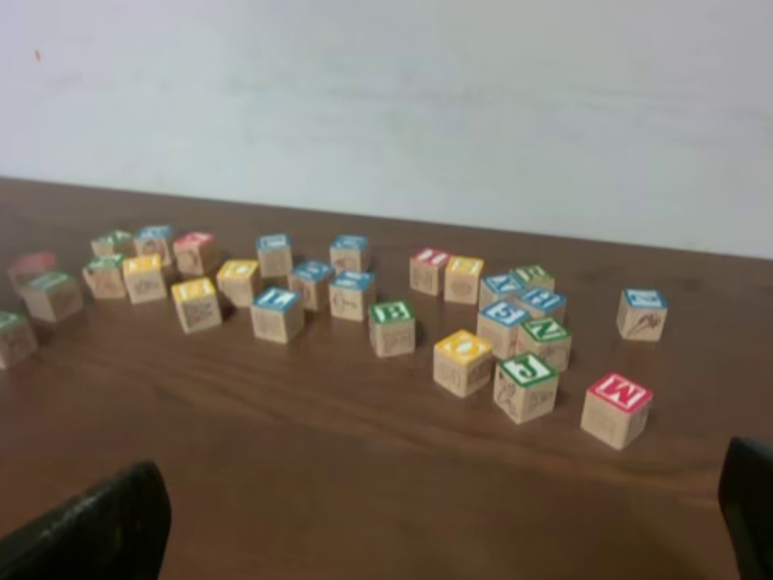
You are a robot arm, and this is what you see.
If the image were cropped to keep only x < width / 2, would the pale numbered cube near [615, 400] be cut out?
yes
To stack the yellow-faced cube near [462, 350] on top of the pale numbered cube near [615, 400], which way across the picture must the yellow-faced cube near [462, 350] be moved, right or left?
right
